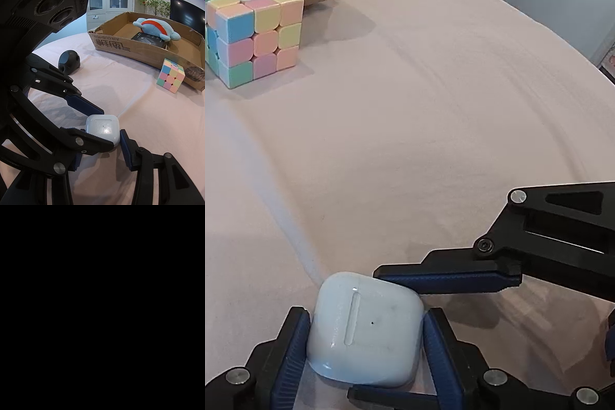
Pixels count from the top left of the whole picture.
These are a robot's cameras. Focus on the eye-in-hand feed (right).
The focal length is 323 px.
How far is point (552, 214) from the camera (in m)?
0.114
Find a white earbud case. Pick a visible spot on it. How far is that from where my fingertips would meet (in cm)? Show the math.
Where the fingertips would meet: pixel (362, 316), depth ≈ 13.1 cm
White earbud case: pixel (364, 336), depth ≈ 11.2 cm
Ahead = object depth - fingertip depth = 11.2 - 13.1 = -1.9 cm
Right of the fingertips ≈ 0.1 cm
Down from the fingertips ≈ 0.3 cm
Total distance = √(ahead² + right² + down²) = √((-1.9)² + 0.1² + 0.3²) = 1.9 cm
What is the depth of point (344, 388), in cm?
12.5
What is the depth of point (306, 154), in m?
0.178
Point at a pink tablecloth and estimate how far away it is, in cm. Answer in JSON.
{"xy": [309, 141], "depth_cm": 18.4}
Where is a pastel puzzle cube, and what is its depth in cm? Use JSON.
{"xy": [250, 33], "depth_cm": 16.5}
